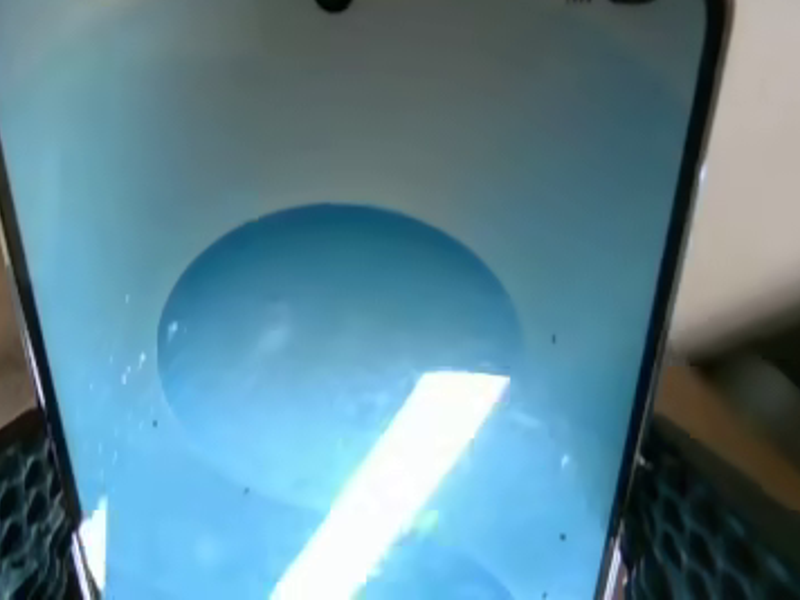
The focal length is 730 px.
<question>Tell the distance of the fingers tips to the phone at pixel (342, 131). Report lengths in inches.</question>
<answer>1.8 in</answer>
